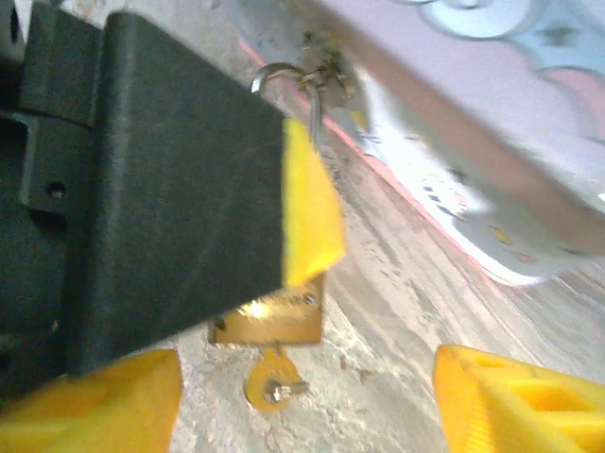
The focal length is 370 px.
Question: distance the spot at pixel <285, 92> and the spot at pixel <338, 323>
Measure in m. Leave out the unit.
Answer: 0.102

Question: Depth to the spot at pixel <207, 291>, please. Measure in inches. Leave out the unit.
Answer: 2.4

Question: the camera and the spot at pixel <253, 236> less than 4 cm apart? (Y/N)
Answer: N

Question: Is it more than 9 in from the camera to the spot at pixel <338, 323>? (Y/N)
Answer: N

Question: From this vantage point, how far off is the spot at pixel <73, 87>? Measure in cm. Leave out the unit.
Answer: 5.8

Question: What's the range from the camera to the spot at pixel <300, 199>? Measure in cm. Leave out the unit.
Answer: 7.3

